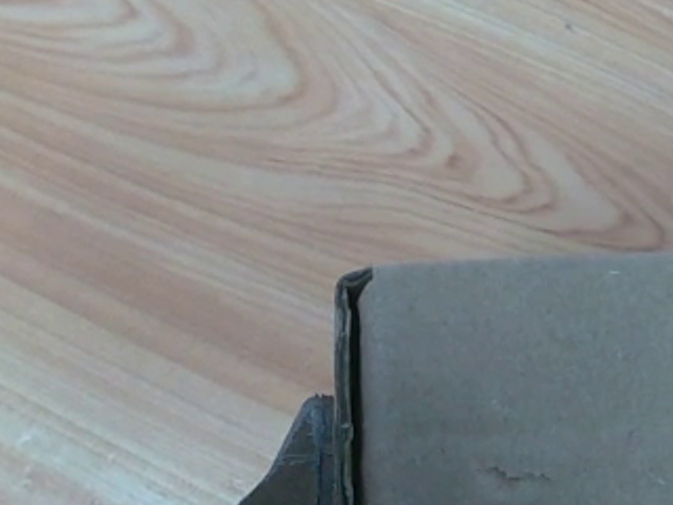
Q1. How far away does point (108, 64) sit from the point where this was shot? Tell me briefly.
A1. 9.5 in.

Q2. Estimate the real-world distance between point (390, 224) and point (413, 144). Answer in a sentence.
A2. They're about 0.9 in apart.

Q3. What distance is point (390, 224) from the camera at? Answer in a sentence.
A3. That's 9.0 in.

